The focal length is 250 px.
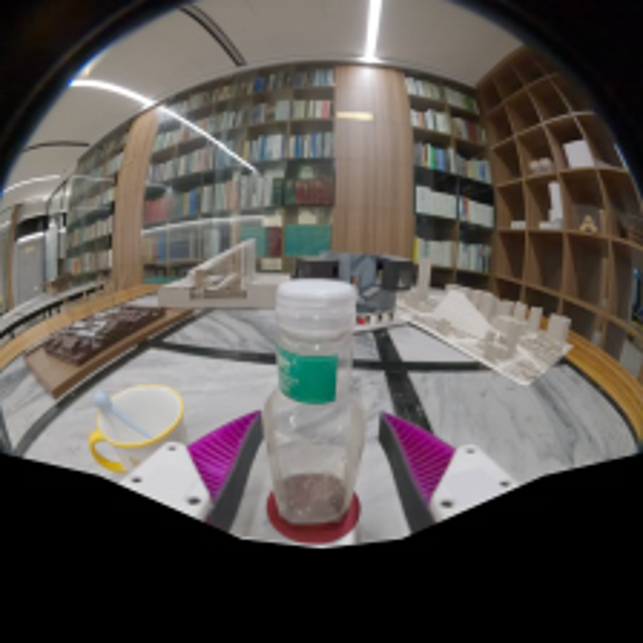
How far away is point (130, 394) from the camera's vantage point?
201 millimetres

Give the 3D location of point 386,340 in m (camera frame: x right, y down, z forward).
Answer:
(0.166, 0.050, 0.634)

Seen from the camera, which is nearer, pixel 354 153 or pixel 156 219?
pixel 354 153

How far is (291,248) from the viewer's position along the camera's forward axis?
2.288m

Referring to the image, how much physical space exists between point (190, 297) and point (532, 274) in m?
2.475

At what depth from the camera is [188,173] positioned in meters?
2.099

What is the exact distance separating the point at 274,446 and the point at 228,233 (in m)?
2.523

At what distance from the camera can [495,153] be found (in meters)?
1.684

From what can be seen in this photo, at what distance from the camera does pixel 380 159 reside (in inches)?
75.24

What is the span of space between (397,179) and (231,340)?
210.8 centimetres

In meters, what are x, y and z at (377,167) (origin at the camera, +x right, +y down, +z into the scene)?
(0.506, -1.391, 1.939)

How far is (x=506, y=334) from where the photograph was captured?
1.723 feet

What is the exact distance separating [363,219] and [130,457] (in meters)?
2.265

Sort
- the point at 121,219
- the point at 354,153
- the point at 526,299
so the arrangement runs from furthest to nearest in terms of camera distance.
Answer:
the point at 121,219 > the point at 354,153 > the point at 526,299

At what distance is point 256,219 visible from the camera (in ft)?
7.305

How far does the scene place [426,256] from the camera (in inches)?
84.20

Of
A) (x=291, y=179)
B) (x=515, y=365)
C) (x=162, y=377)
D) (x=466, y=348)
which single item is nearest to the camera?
(x=162, y=377)

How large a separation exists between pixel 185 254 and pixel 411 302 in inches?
94.64

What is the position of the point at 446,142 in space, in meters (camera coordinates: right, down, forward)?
(1.317, -1.891, 1.877)

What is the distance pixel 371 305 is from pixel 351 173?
1.787 m

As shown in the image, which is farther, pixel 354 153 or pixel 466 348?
pixel 354 153

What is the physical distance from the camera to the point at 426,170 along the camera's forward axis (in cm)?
197.6

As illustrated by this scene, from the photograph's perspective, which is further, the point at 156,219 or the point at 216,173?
the point at 156,219
